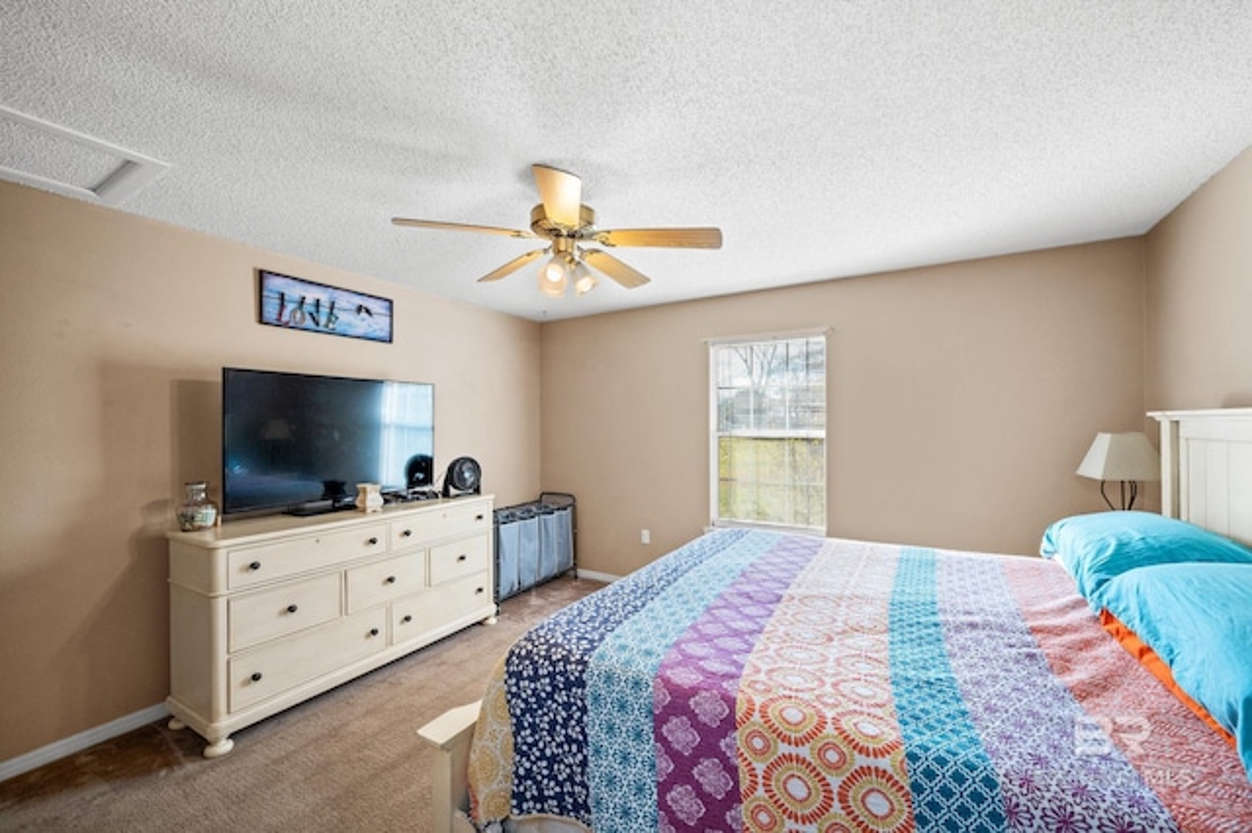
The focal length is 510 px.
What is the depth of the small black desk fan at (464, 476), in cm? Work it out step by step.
Endpoints: (462, 456), (462, 495)
Actual size: about 28.4 cm
Size in the image = 495 - 456 = 39 px
Distance from the camera = focal length * actual size / size in the image = 510 * 28.4 / 39 = 371.4 cm
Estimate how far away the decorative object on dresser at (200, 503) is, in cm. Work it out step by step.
Endpoints: (198, 481), (197, 531)
Actual size: about 24.3 cm
Size in the image = sqrt((198 - 197)^2 + (531 - 481)^2) = 50 px
Distance from the camera = focal length * actual size / size in the image = 510 * 24.3 / 50 = 247.9 cm
